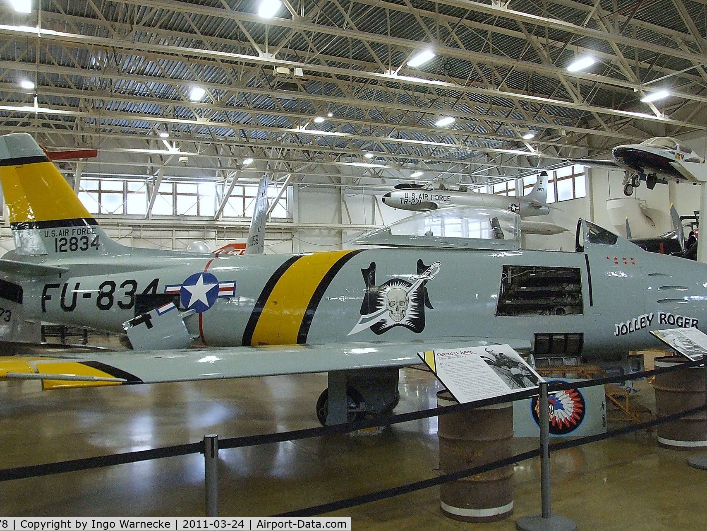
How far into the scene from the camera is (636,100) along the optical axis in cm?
2123

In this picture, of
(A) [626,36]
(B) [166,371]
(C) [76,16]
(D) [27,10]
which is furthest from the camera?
(A) [626,36]

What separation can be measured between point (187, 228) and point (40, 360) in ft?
80.3

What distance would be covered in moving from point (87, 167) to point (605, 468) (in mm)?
27218

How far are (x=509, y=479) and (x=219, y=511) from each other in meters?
2.23

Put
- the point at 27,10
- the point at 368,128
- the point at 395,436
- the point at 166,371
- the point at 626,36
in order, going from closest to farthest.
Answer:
the point at 166,371, the point at 395,436, the point at 27,10, the point at 626,36, the point at 368,128

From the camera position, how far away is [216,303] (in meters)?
6.42

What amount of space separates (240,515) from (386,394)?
8.44ft

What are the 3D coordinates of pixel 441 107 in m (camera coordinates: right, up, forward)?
(3.24, 5.84, 19.30)

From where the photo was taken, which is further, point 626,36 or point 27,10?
point 626,36

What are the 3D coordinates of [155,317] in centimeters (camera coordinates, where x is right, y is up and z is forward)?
(-236, -61, 625)

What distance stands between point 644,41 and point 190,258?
39.8 feet

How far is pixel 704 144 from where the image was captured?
2111cm

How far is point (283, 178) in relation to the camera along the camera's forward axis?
3070 centimetres

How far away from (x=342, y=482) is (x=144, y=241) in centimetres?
2530

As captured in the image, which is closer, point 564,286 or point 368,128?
point 564,286

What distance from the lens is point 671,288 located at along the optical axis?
5934mm

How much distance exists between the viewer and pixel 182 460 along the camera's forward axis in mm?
5529

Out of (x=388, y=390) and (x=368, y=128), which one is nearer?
(x=388, y=390)

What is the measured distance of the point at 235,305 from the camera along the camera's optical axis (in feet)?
20.9

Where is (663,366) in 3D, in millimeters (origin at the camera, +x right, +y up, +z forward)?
(3379, -1101, 5678)

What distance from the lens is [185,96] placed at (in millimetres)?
18560

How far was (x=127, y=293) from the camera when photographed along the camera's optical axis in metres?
6.81
